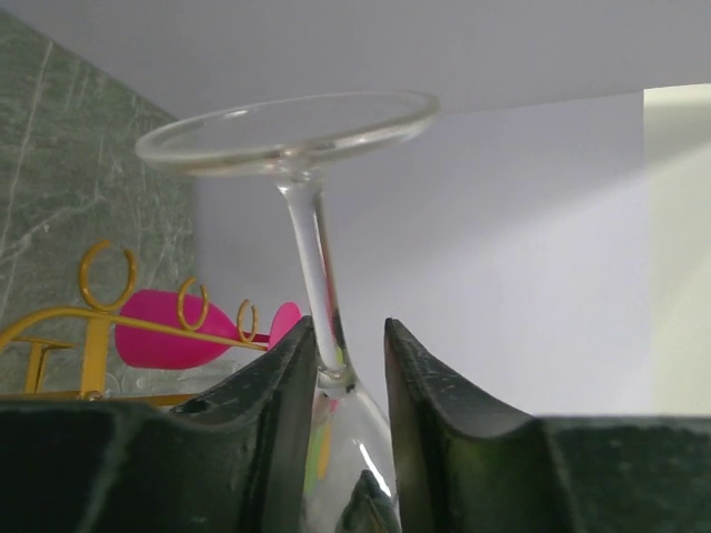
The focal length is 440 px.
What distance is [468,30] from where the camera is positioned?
58.9 cm

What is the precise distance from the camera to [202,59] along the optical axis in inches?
25.31

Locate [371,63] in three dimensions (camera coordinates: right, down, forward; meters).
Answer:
(0.027, -0.317, 0.667)

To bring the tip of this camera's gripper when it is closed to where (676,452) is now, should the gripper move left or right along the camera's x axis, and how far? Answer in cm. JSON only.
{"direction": "right", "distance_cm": 2.3}

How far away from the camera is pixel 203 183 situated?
0.936m

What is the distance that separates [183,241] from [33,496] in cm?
88.3

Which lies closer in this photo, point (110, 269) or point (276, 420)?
point (276, 420)

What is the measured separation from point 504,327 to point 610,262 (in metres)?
0.221

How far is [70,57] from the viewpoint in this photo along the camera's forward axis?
0.604 metres

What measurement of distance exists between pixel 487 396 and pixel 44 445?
71 mm

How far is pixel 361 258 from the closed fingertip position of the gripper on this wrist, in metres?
0.718

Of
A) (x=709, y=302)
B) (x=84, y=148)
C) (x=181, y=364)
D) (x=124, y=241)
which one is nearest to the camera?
(x=181, y=364)

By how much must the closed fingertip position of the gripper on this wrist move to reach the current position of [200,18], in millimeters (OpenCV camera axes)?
(-197, -339, 399)

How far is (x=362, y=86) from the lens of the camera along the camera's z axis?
735mm

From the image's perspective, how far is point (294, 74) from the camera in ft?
2.281

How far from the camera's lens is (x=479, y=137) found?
83.3 centimetres

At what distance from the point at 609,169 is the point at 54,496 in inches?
36.35

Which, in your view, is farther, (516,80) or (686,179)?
(686,179)

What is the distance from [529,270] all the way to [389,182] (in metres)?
0.315

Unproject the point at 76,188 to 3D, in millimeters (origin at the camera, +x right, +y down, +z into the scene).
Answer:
(-387, -113, 598)

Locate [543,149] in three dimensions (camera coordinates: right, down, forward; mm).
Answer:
(355, -225, 810)

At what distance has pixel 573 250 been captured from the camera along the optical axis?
796mm

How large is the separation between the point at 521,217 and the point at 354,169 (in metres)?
0.335

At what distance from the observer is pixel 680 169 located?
783mm

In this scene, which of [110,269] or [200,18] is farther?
[110,269]

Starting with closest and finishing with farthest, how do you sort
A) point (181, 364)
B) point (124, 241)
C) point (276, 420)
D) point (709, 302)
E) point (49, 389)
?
point (276, 420)
point (181, 364)
point (49, 389)
point (124, 241)
point (709, 302)

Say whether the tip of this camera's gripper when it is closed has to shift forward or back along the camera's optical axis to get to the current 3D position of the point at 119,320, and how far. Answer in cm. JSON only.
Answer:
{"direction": "forward", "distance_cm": 5.9}
